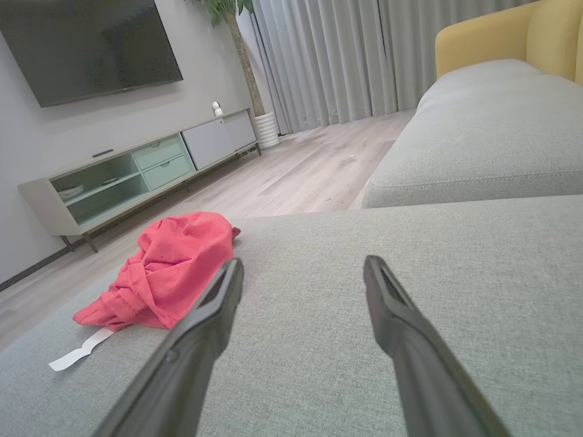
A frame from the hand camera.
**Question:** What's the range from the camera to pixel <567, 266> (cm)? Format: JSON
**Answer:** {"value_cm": 22}

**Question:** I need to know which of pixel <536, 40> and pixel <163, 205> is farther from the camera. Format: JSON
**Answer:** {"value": "pixel <163, 205>"}

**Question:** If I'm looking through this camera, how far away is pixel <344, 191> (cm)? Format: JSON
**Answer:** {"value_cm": 161}

